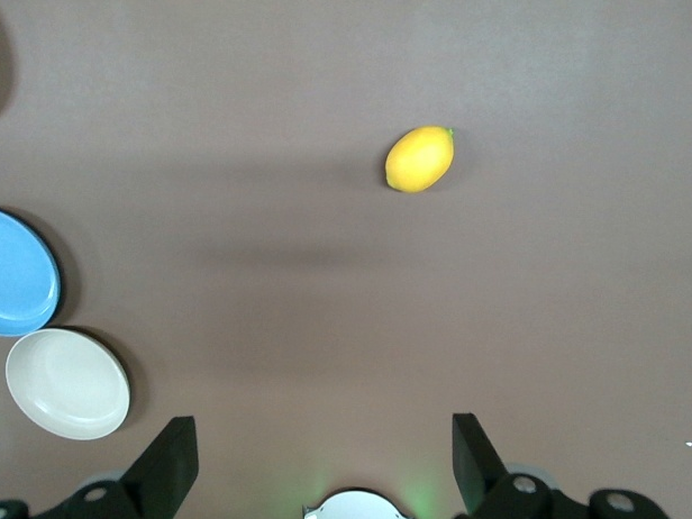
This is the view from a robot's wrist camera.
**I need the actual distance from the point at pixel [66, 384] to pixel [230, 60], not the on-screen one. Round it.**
Around 21 inches

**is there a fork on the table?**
No, no fork in view.

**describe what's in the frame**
A yellow lemon, a blue plate and a white oval dish sit on a plain grey-brown surface, with black gripper parts along the bottom edge.

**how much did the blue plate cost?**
Can't tell from a photo.

